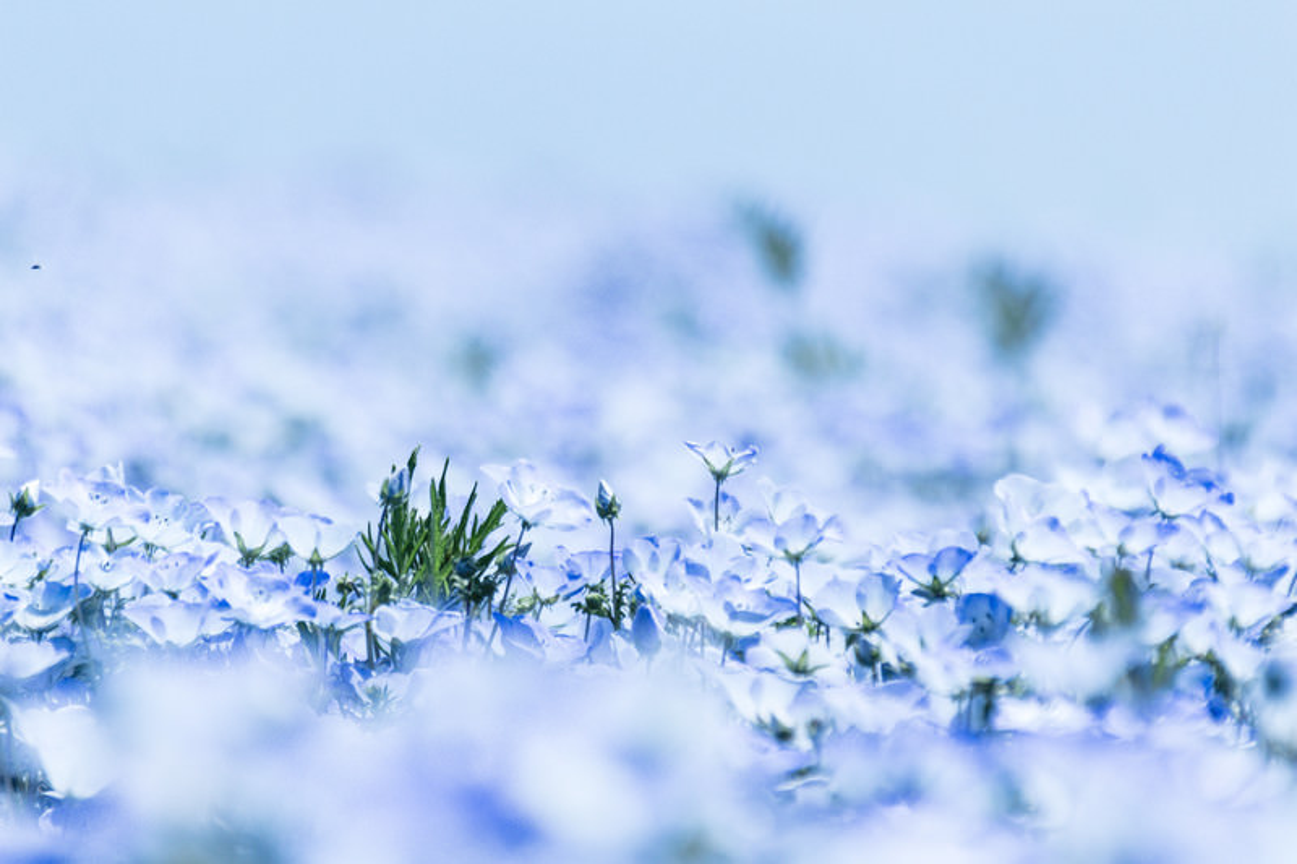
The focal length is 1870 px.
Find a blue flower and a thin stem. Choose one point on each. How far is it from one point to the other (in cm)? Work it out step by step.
Blue flower: pixel (723, 457), depth ≈ 53.5 cm
Thin stem: pixel (506, 584), depth ≈ 49.5 cm
Offset across the image ≈ 6.8 cm
Depth offset = 53.5 − 49.5 = 4.0 cm
Total distance = √(offset across the image² + depth offset²) = √(6.8² + 4.0²) = 7.9 cm
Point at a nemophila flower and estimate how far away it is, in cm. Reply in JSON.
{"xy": [537, 498], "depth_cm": 48.8}
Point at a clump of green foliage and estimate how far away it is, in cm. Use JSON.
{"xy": [432, 548], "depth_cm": 49.1}
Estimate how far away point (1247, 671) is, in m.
0.420
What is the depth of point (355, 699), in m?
0.443
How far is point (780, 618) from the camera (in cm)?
44.6
